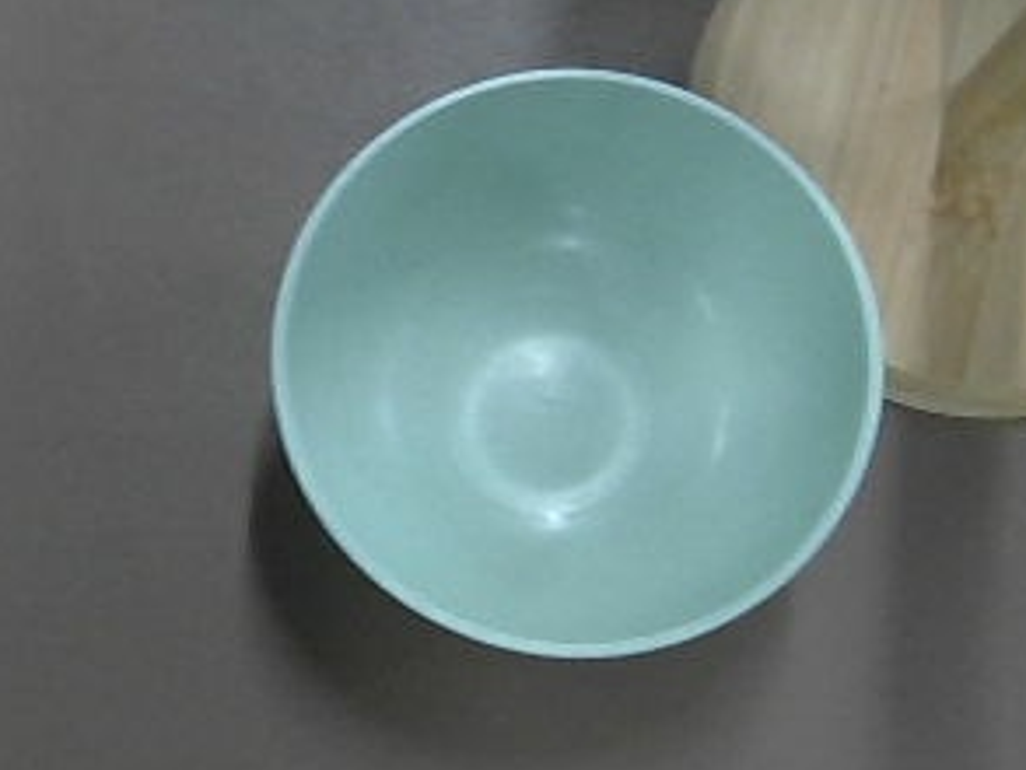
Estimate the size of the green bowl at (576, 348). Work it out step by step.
True size ≈ 13.3 cm
Opposite edges: (274, 364), (880, 364)
Size in pixels = 880 - 274 = 606 px
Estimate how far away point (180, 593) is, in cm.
40.2
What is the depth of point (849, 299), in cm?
36.0
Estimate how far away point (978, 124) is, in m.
0.39
